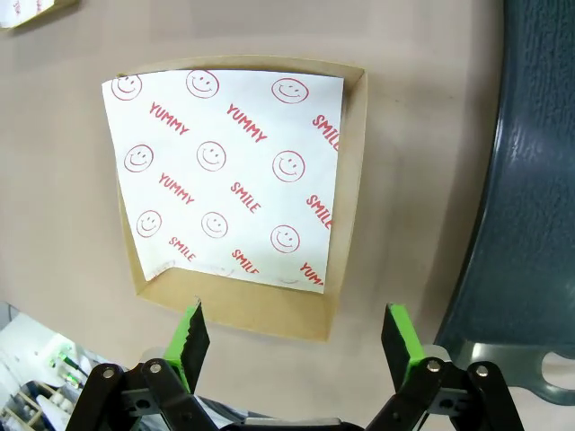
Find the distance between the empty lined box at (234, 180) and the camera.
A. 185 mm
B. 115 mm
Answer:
A
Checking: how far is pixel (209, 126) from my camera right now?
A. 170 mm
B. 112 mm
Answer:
A
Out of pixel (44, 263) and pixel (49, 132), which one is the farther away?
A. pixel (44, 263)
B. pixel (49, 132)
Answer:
A
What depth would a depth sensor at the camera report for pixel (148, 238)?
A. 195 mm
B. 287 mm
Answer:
A
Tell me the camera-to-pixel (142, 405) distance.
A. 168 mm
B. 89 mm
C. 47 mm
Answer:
B
